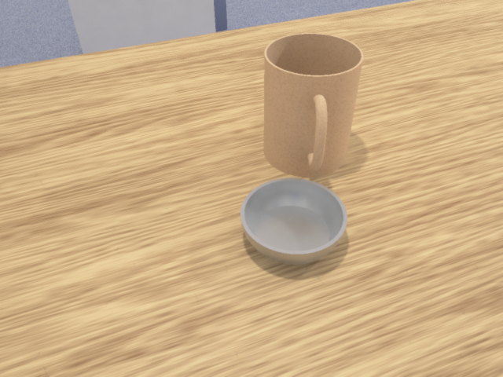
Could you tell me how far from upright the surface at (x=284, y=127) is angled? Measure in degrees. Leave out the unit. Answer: 0
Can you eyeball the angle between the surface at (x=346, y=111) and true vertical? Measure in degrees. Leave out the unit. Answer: 1
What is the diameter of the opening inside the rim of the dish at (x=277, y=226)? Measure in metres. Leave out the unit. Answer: 0.09
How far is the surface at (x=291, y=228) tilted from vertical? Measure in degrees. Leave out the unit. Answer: 90
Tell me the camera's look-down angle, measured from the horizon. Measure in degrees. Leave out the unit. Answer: 42
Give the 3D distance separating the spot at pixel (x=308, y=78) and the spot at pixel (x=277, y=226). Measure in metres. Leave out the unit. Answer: 0.14
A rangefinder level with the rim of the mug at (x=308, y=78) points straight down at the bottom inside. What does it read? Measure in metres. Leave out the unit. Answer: 0.11
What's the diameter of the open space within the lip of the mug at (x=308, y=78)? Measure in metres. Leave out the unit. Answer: 0.09
